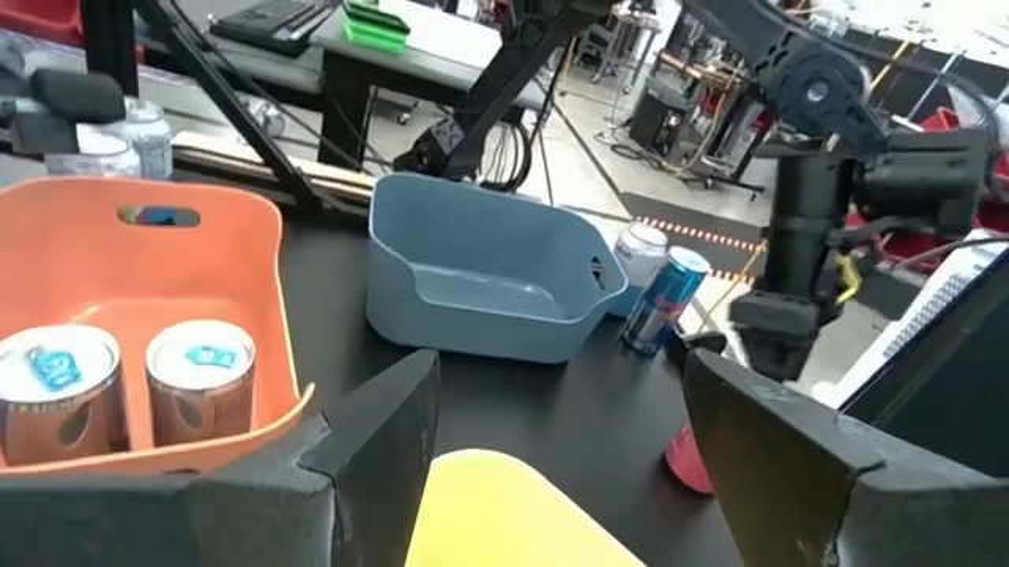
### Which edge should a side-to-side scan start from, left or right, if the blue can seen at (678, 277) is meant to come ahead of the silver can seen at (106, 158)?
Right.

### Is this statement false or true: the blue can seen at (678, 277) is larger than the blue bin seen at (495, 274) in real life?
False.

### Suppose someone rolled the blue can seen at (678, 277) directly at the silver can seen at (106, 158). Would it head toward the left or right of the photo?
Left.

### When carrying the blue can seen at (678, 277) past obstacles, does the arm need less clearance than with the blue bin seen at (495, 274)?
Yes.

